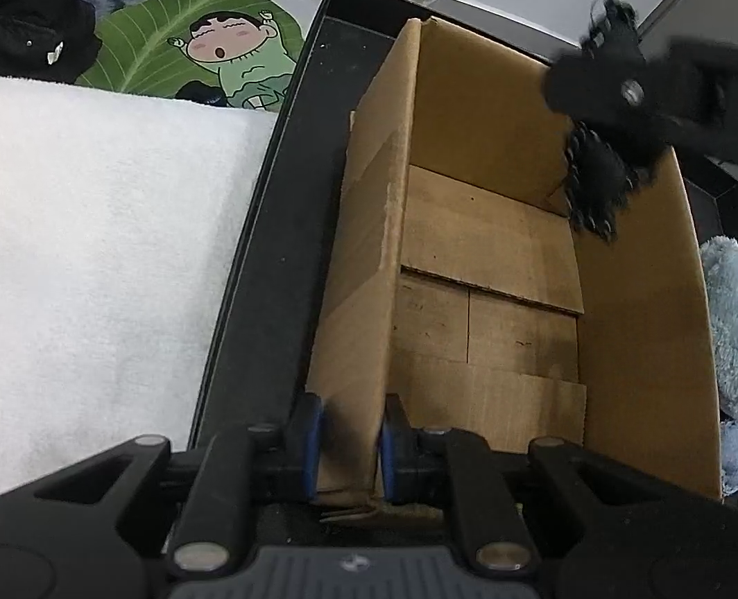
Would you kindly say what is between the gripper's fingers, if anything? The side of a cardboard box
From the camera's viewpoint, is the surface at (633, 403) closer in than the spot near (735, 327)? Answer yes or no. yes
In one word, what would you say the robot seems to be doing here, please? Grasping
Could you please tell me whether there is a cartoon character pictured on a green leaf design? Yes, a cartoon character is pictured on a green leaf design.
